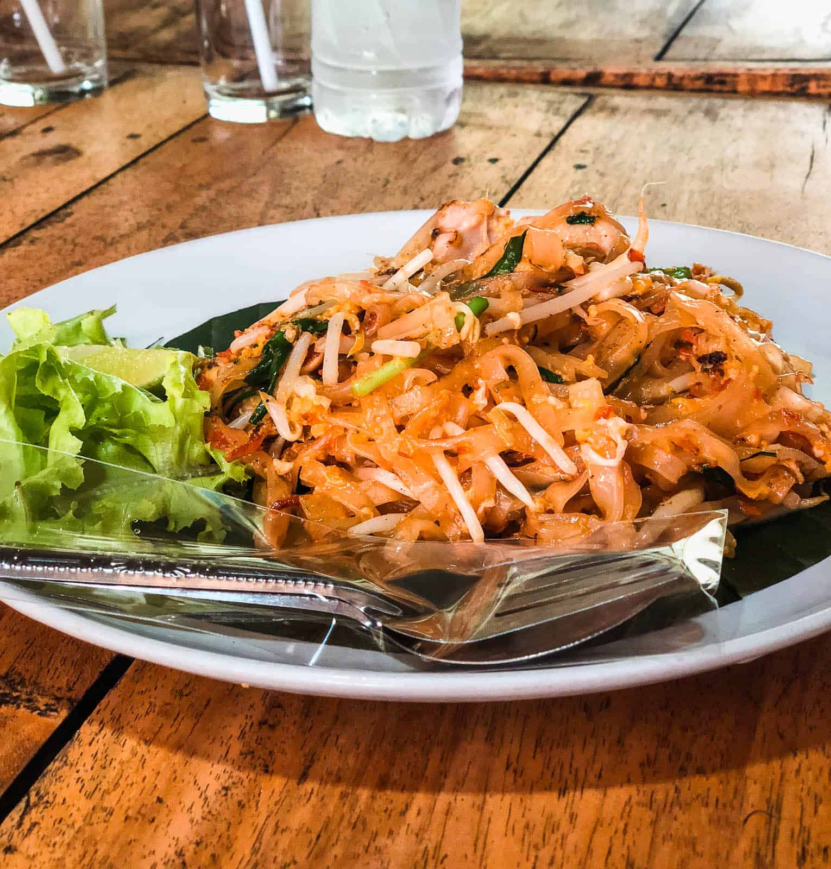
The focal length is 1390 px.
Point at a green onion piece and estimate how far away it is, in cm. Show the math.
Location: (383, 375)
Edges: (353, 392), (425, 351)
Apparent size = √((425 − 353)² + (392 − 351)²) = 83 px
Real size ≈ 2.2 cm
Distance from the camera = focal length × real size / apparent size = 1390 × 2.2 / 83 = 36.8 cm
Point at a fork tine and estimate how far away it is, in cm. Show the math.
Location: (574, 603)
Edges: (477, 631), (682, 573)
Apparent size = √((682 − 477)² + (631 − 573)²) = 213 px
Real size ≈ 4.5 cm
Distance from the camera = focal length × real size / apparent size = 1390 × 4.5 / 213 = 29.4 cm
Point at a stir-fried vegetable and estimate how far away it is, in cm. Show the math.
Location: (269, 370)
Edges: (251, 423), (281, 332)
Apparent size = √((281 − 251)² + (423 − 332)²) = 96 px
Real size ≈ 2.7 cm
Distance from the camera = focal length × real size / apparent size = 1390 × 2.7 / 96 = 39.1 cm
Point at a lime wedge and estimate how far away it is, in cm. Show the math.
Location: (127, 361)
Edges: (57, 351), (191, 363)
Apparent size = √((191 − 57)² + (363 − 351)²) = 135 px
Real size ≈ 3.8 cm
Distance from the camera = focal length × real size / apparent size = 1390 × 3.8 / 135 = 39.1 cm
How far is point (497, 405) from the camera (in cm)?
35.7
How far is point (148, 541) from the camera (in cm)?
32.4
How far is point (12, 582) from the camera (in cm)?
30.6
